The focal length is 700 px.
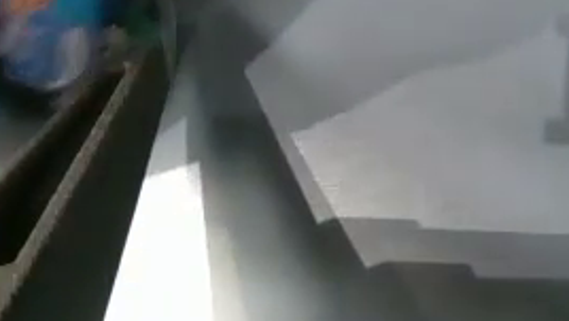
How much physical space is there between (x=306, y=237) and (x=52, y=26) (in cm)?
5.6

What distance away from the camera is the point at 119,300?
139 millimetres

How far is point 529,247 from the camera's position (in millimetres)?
119

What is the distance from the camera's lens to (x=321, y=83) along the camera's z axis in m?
0.132

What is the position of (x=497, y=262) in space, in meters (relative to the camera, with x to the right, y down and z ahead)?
(0.037, 0.018, 0.120)

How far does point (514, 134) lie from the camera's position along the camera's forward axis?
0.122m

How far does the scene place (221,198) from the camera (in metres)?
0.135

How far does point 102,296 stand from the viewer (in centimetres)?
10.4

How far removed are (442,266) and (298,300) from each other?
2.7 centimetres

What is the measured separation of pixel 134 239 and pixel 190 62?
3.5 cm

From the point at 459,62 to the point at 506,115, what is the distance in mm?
13

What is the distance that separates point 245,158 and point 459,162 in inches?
1.59

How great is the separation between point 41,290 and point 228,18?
0.071 m

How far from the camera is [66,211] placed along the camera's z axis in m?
0.091

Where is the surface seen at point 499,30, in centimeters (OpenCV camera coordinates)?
(4.0, -2.4, 12.5)

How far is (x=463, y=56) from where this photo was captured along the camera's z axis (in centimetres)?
12.6

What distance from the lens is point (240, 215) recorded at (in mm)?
133

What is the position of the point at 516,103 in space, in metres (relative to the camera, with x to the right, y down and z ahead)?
(0.042, -0.010, 0.123)
